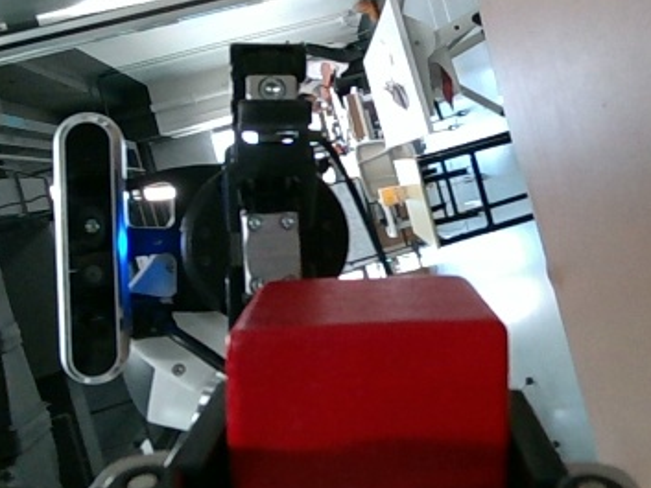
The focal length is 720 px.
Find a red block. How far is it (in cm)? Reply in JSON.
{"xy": [367, 400], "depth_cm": 12.7}
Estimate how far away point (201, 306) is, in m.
0.30
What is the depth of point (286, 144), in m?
0.28
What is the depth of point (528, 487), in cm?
12.0
